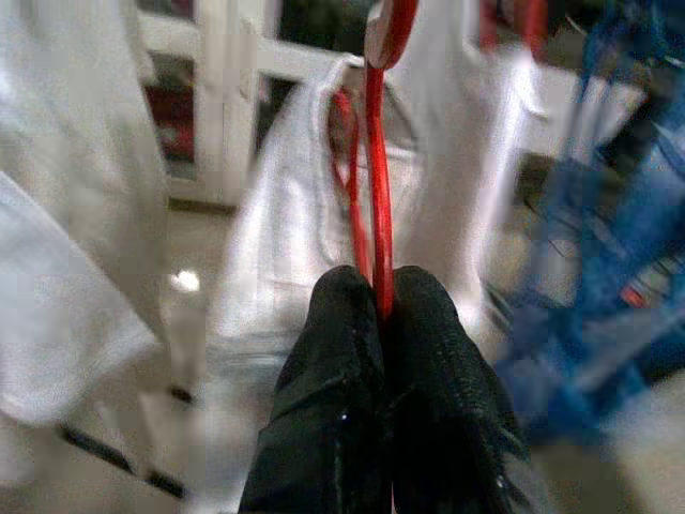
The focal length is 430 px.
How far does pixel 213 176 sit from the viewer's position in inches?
43.14

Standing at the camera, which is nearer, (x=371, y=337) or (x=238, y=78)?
(x=371, y=337)

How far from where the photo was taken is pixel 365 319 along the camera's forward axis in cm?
7.2

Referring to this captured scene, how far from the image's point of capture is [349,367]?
0.062 m

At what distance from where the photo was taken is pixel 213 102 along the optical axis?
96.5 cm

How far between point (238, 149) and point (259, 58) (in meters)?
0.224

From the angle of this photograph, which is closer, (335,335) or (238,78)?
(335,335)

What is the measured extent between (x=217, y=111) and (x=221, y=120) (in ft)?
0.067

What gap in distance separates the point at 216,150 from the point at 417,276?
40.81 inches

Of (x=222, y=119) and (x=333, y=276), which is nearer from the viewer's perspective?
(x=333, y=276)

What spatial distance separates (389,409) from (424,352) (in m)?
0.010

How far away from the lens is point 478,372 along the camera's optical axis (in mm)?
63

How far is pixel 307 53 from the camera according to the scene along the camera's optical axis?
0.892 metres

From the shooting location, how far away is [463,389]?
2.37 inches

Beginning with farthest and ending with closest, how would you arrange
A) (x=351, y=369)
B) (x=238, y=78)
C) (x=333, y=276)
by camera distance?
(x=238, y=78) > (x=333, y=276) > (x=351, y=369)

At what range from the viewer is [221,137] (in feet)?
3.347

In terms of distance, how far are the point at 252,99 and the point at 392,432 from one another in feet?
3.229

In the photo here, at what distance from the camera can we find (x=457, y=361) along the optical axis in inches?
2.52

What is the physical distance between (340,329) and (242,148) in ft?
3.376

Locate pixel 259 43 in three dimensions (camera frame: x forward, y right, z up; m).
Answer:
(0.879, -0.164, 0.417)

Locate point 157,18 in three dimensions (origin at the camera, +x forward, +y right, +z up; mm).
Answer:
(857, -361, 456)

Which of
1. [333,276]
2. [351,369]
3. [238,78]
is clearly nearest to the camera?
[351,369]

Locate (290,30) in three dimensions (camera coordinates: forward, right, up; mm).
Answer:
(880, -101, 444)
